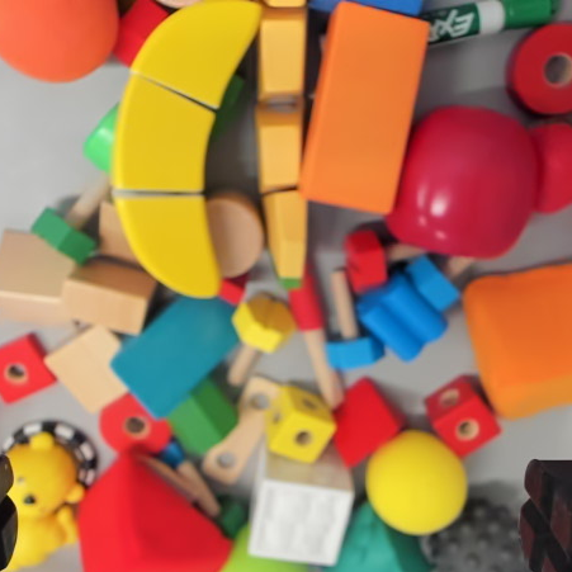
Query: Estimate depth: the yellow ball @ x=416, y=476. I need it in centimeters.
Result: approx. 37.9 centimeters
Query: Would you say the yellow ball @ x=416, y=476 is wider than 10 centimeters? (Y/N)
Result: N
